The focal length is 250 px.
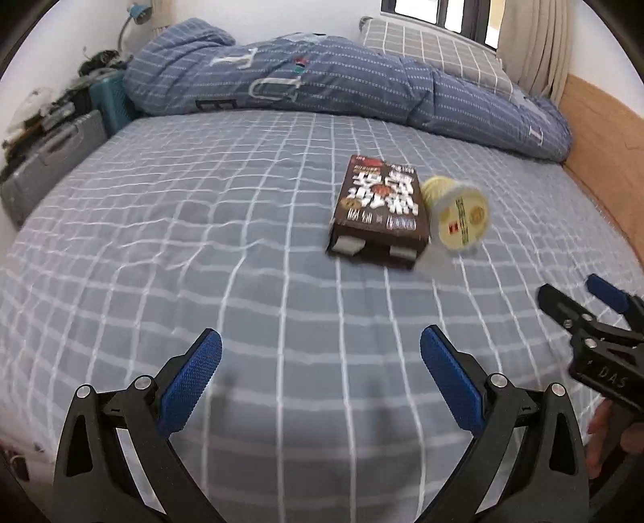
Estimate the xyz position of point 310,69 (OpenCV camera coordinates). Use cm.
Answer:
(-2.6, -54.2, 53.3)

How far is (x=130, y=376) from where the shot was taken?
0.143 metres

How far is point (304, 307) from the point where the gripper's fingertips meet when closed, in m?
0.076

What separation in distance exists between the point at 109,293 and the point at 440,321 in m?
0.328

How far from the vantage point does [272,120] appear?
1.879 feet

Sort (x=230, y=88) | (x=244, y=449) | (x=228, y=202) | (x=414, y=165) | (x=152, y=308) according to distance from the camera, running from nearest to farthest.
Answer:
(x=244, y=449) → (x=152, y=308) → (x=228, y=202) → (x=414, y=165) → (x=230, y=88)

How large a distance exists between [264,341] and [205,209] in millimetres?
194

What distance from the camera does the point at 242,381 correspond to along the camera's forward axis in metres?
0.153

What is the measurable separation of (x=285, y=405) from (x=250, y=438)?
0.034 m

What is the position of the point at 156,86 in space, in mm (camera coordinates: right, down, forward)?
(-564, -615, 544)

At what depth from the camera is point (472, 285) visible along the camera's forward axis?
9.21 inches

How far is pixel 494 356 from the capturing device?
0.574 ft

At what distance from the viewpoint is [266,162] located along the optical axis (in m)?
0.384

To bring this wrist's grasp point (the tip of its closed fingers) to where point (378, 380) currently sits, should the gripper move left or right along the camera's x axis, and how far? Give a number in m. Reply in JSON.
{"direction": "right", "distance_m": 0.045}

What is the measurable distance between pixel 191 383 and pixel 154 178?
407 millimetres

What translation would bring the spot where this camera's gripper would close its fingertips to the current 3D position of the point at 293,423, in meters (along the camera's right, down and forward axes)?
(-0.017, 0.071, 0.009)

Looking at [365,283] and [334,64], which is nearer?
[365,283]

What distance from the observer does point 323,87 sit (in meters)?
0.563

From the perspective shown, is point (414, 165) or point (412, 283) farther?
point (414, 165)

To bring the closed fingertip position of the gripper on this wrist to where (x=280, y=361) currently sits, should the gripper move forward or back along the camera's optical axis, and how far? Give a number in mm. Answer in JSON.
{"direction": "forward", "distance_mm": 39}

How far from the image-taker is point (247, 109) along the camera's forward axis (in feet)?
2.114

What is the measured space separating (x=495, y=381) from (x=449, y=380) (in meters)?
0.019

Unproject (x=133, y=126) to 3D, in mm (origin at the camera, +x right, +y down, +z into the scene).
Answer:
(-677, -502, 599)

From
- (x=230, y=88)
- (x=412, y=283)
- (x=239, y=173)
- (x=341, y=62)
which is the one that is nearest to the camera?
(x=412, y=283)

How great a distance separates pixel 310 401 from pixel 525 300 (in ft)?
0.880

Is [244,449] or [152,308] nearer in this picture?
[244,449]

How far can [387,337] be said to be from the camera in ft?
0.639
